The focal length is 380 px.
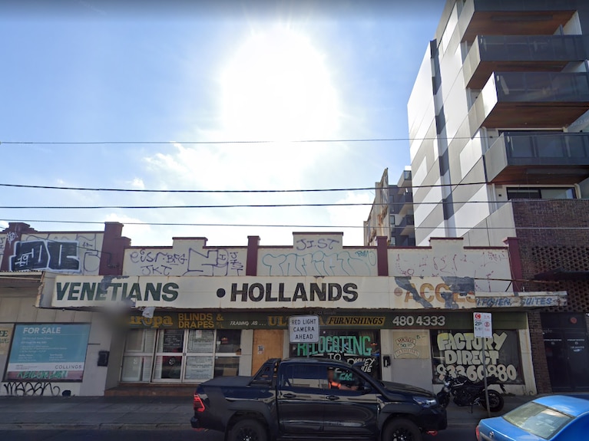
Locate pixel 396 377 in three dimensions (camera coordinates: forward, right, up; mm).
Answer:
(13018, 3481, -5365)

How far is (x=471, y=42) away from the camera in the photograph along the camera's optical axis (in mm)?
21292

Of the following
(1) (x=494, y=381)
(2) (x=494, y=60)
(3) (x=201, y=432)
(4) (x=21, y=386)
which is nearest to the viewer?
(3) (x=201, y=432)

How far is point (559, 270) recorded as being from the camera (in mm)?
12867

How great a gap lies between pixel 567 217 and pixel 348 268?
28.6ft

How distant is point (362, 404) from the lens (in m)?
7.27

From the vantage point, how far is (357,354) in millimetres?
13392

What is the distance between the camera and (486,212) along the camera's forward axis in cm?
1763

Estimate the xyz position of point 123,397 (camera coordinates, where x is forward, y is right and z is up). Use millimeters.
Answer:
(12931, -5798, -6009)

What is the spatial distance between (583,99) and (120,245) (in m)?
20.4

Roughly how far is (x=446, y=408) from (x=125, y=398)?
10215mm

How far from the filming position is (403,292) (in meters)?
11.6

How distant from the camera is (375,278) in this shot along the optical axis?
11729mm

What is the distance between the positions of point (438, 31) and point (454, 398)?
2527 cm

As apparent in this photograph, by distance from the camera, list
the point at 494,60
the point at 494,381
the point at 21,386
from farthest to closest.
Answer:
the point at 494,60, the point at 21,386, the point at 494,381

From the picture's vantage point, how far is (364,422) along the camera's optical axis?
720 centimetres

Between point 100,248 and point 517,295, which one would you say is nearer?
point 517,295

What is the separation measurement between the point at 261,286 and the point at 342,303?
100 inches

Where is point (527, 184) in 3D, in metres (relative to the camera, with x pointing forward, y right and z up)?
(18.17, 11.10, 1.71)

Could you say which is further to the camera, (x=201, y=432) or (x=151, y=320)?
(x=151, y=320)

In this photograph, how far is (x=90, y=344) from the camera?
13.6 metres

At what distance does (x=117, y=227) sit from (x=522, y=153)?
55.7 ft
